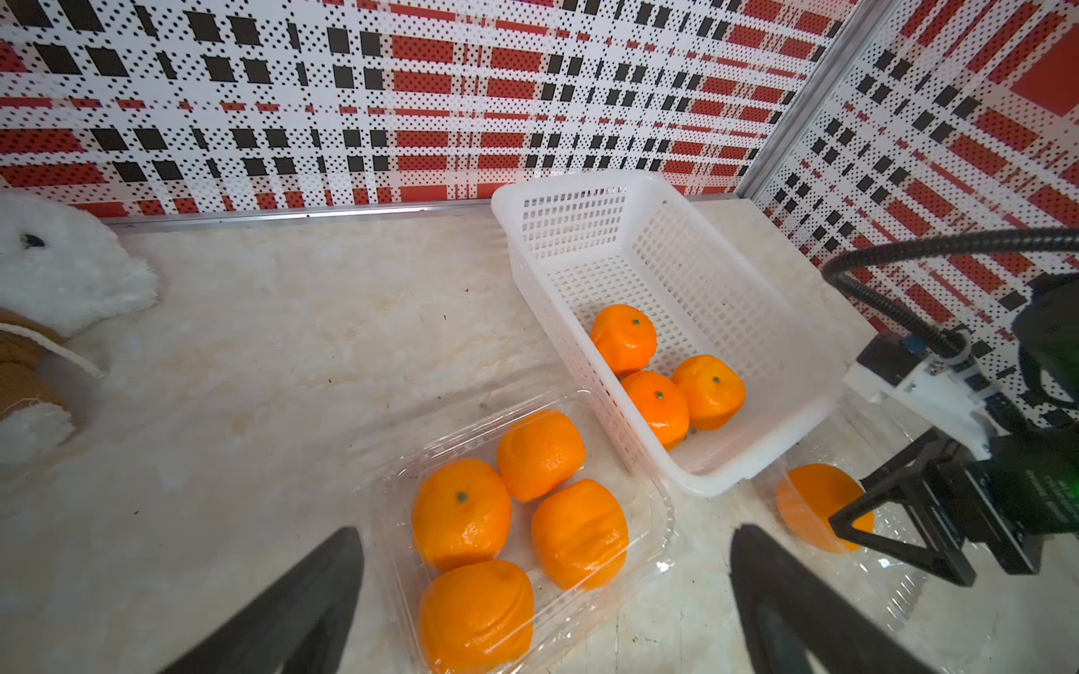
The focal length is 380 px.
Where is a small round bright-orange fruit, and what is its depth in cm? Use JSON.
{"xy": [541, 447], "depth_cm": 29.7}
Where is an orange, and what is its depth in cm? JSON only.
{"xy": [462, 511], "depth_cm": 26.6}
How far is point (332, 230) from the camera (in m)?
0.46
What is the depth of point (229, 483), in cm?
29.0
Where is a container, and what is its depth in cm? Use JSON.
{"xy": [571, 611], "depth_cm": 29.8}
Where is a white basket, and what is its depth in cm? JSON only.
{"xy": [608, 237], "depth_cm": 55.2}
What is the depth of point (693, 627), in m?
0.31
